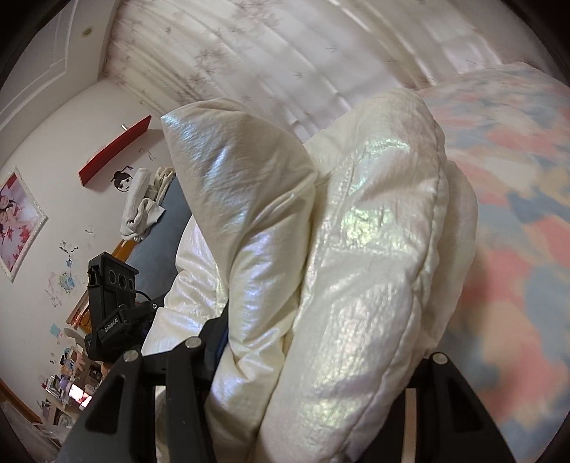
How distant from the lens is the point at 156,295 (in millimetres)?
699

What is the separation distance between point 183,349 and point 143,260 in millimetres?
813

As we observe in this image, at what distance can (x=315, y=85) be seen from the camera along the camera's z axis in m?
0.917

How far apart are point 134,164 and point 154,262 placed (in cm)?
106.5

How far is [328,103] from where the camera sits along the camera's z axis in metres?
0.989

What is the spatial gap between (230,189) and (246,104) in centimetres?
129.2

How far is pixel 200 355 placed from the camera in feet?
0.235

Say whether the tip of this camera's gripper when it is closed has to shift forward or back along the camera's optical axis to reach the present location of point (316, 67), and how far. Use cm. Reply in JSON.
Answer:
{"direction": "forward", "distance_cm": 69.1}

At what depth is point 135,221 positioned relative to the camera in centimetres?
71.8

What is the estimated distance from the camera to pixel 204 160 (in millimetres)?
88

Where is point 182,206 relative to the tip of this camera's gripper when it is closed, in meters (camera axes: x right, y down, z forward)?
(-0.417, -0.193, 0.671)

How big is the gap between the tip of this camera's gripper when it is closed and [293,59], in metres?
1.193

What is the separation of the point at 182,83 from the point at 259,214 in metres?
1.598

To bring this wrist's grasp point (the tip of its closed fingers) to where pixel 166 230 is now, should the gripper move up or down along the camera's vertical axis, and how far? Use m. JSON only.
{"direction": "up", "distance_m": 0.093}

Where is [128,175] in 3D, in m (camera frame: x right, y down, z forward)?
(-1.142, -0.501, 1.222)

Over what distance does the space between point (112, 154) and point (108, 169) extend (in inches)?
4.61

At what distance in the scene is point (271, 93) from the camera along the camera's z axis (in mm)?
1036

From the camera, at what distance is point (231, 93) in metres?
1.040

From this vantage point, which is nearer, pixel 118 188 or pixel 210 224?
pixel 210 224

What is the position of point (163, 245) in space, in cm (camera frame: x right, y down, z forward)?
(-46.9, 0.3, 74.2)

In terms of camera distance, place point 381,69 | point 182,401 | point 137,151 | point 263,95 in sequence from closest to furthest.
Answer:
point 182,401 < point 381,69 < point 263,95 < point 137,151

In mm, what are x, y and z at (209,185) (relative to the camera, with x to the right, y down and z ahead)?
(-34, -27, 91)

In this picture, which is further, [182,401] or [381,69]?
[381,69]

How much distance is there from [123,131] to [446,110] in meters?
1.951

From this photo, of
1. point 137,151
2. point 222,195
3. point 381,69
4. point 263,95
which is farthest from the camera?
point 137,151

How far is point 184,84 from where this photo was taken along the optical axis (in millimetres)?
1055

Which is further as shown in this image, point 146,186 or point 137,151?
point 137,151
